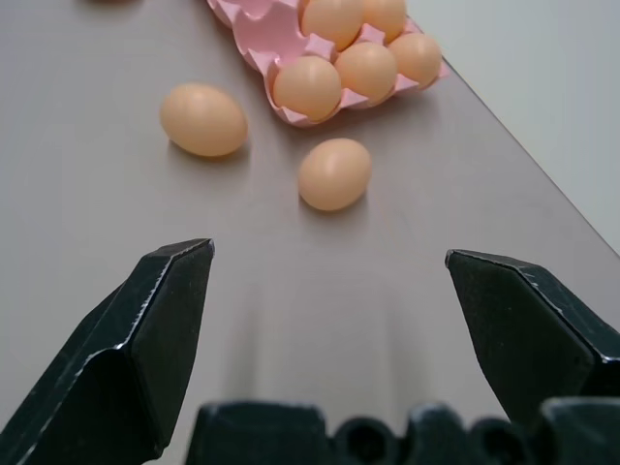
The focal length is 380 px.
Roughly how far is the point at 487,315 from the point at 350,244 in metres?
0.135

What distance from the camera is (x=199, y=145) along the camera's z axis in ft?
0.682

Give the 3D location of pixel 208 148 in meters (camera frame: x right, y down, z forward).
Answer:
(-0.052, -0.045, 0.210)

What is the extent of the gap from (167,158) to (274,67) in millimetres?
85

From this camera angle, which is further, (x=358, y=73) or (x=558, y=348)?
(x=358, y=73)

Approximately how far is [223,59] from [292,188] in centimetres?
11.6

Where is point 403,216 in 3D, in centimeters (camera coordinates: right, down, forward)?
(6.0, -0.9, 23.4)

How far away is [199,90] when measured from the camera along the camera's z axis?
0.209 meters

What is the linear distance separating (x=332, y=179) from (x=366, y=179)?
0.022 m

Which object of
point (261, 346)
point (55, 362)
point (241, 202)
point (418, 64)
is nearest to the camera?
point (55, 362)

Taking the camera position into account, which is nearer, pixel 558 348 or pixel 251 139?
pixel 558 348

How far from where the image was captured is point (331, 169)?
0.674ft

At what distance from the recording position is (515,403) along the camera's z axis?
7.4 cm

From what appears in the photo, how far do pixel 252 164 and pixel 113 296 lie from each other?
0.174 metres

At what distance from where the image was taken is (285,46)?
10.18 inches

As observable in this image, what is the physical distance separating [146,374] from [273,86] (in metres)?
0.205

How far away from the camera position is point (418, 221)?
0.234 meters

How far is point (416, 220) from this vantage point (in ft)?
0.768

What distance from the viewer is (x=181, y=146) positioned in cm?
21.3

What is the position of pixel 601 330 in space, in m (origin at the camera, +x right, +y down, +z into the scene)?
(0.047, 0.016, 0.060)

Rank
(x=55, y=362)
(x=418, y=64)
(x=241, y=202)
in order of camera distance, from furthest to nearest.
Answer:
(x=418, y=64)
(x=241, y=202)
(x=55, y=362)

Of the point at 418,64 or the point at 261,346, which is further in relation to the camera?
the point at 418,64

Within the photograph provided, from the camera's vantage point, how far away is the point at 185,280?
0.078m
